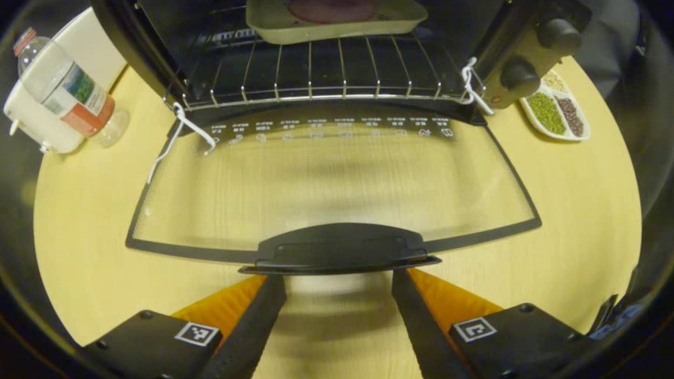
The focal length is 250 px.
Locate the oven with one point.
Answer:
[331, 22]

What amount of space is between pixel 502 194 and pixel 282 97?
0.222 m

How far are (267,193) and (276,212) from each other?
1.9 centimetres

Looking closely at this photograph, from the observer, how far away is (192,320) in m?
0.079

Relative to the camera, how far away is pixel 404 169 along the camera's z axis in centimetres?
19.8

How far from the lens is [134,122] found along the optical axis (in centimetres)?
20.7

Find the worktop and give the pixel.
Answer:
(80, 220)

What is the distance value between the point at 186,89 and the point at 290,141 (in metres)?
0.109

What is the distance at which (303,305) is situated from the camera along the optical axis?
166 millimetres

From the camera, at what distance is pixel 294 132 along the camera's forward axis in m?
0.204

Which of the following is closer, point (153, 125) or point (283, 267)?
point (283, 267)

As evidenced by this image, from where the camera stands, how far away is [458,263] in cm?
17.8

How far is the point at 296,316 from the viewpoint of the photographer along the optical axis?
163 millimetres

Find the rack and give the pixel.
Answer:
[316,71]

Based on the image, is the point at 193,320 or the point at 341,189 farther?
the point at 341,189

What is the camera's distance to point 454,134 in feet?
0.688

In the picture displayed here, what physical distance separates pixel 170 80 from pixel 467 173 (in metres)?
0.274

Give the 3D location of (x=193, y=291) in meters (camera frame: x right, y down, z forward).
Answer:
(-0.120, 0.103, 0.165)

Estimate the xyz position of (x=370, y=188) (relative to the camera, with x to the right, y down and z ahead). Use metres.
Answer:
(0.027, -0.001, 0.193)

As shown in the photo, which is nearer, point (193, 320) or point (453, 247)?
point (193, 320)
